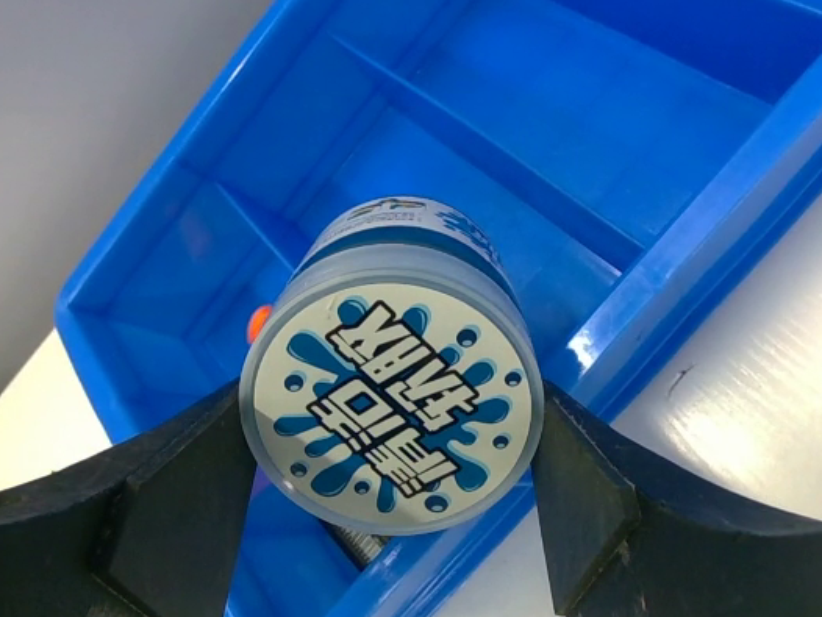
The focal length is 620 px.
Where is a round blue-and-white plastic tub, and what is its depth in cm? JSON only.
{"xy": [391, 385], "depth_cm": 12.0}
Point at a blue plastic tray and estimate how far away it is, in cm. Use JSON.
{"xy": [633, 111], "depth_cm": 25.0}
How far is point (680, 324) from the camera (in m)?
0.209
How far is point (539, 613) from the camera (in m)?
0.222
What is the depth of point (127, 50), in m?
0.367
